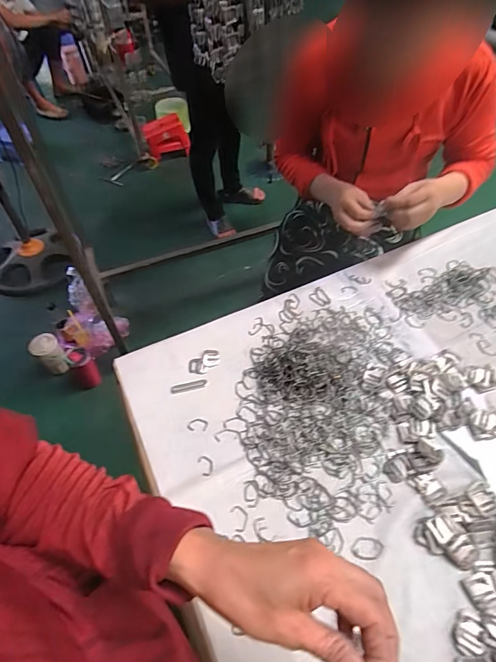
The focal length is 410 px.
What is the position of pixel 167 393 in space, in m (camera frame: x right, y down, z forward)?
(-0.129, 0.100, 0.650)

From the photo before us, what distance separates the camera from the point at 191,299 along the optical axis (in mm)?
1997

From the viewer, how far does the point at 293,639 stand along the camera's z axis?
23.9 cm

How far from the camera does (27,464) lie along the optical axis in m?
0.314

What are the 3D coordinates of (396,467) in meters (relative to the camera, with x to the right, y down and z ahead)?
(0.205, 0.189, 0.562)

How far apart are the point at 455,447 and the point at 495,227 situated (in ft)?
1.836

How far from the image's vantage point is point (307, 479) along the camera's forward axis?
1.833 ft

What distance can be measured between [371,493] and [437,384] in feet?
0.658

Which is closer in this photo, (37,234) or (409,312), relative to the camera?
(409,312)

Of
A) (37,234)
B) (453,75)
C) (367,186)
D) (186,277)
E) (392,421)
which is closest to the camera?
(392,421)

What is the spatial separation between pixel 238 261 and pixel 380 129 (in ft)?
3.883

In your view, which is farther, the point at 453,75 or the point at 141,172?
the point at 141,172

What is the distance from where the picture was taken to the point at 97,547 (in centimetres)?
28.6

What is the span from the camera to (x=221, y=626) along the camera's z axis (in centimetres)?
45.7

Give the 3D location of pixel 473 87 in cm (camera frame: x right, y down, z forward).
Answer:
(41.6, -44.9, 75.0)

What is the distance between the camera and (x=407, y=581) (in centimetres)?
48.1

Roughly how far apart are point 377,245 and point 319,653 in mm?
850

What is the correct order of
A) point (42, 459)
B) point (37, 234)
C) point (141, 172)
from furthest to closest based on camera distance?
1. point (141, 172)
2. point (37, 234)
3. point (42, 459)

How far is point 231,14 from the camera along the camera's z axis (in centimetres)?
99.9

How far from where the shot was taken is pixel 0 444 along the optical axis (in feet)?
0.957

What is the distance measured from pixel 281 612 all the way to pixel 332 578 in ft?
0.118

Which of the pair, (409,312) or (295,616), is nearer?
(295,616)

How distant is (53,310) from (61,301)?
13.2cm
